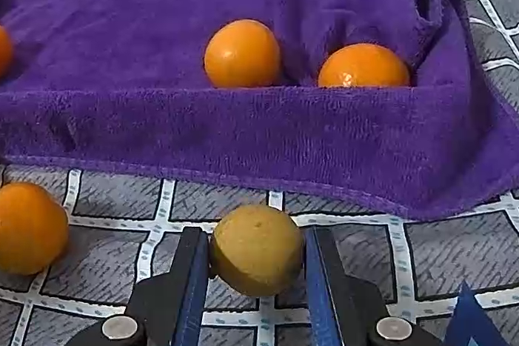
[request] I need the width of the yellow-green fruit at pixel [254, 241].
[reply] ~2.3 centimeters
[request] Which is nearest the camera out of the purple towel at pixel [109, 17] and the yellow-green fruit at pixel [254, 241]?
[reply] The yellow-green fruit
